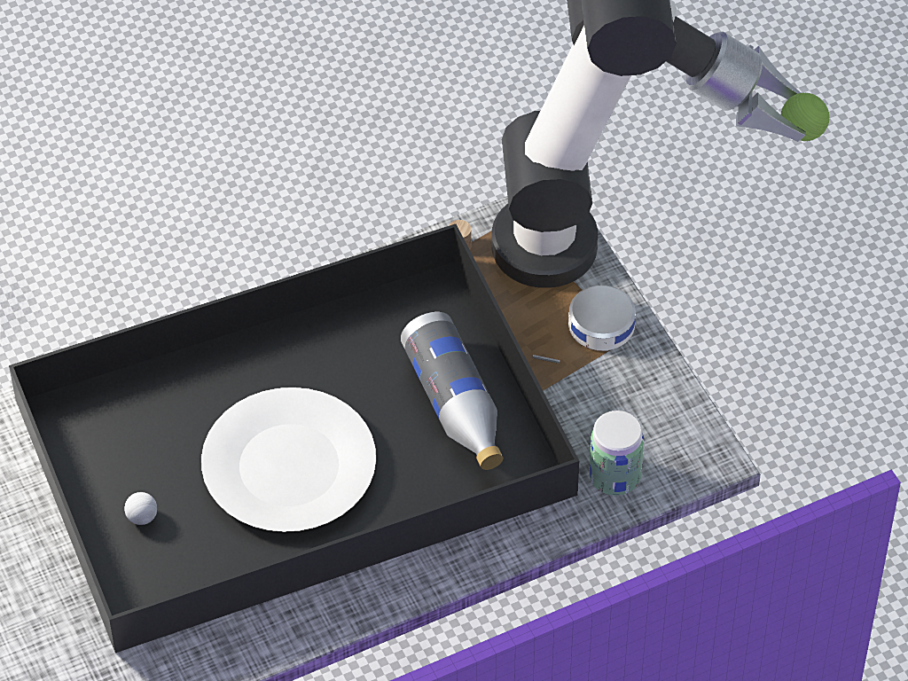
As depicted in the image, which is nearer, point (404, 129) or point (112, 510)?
point (112, 510)

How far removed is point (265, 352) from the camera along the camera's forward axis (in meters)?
3.982

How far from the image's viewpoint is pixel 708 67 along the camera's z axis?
3833 millimetres

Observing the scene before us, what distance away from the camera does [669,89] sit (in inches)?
213.25

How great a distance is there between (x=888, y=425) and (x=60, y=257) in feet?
4.567

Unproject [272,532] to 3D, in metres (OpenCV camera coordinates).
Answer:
(-0.222, 0.235, 3.818)

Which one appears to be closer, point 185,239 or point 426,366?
point 426,366

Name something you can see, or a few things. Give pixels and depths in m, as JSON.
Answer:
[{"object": "plate", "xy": [288, 459], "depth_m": 3.878}, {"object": "bottle", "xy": [453, 385], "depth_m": 3.865}]

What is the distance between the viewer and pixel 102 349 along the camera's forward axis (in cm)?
392.3

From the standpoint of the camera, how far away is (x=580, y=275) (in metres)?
4.048

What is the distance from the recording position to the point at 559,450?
3849 millimetres

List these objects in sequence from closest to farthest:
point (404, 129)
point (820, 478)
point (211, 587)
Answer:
point (211, 587)
point (820, 478)
point (404, 129)

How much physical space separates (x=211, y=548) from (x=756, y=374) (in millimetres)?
1485

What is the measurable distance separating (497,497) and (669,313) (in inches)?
54.82

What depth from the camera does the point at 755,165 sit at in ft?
17.430

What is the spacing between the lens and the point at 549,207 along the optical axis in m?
3.929

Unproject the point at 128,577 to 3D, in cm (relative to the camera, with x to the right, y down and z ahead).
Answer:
(-39.5, 28.7, 378.0)

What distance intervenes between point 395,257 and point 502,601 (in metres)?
0.943
